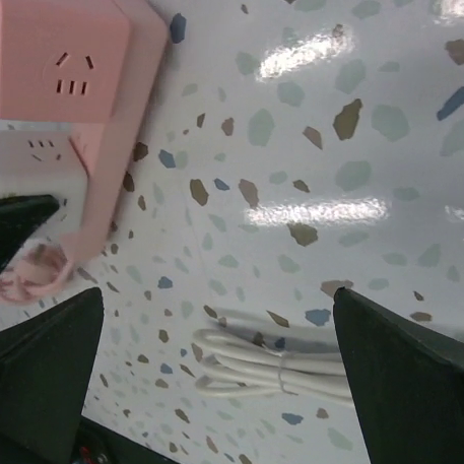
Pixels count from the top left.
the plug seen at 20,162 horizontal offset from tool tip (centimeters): left: 12
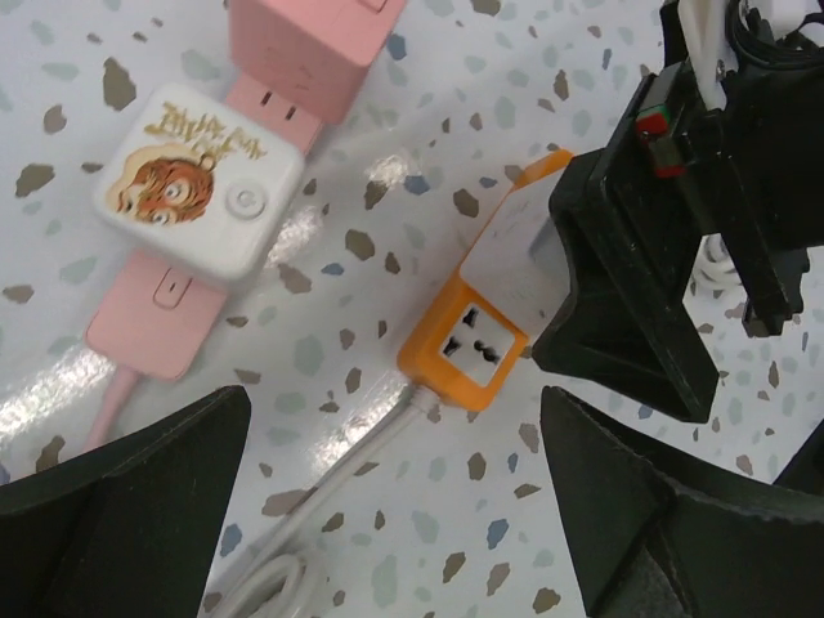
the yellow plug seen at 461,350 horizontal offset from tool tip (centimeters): right: 3
